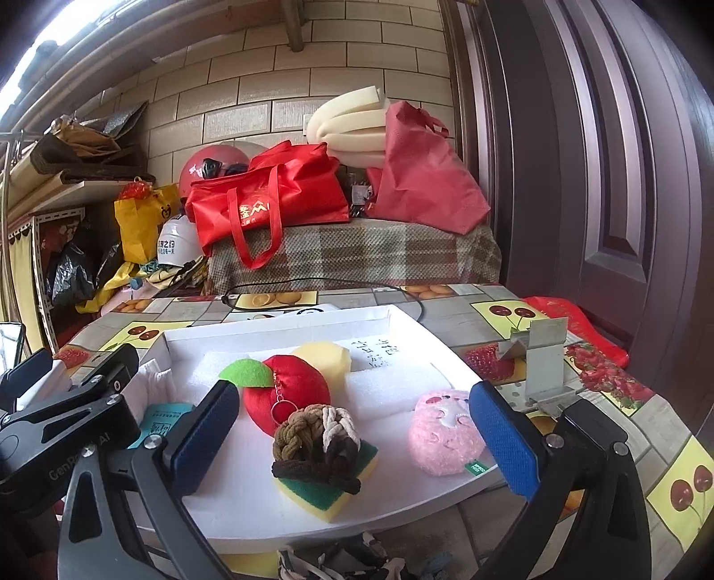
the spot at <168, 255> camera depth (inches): 26.5
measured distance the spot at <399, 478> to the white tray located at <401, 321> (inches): 7.7
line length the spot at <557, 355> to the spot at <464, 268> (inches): 15.6
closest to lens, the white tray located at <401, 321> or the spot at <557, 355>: spot at <557, 355>
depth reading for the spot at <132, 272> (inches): 26.6
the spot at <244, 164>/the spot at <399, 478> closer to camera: spot at <399, 478>
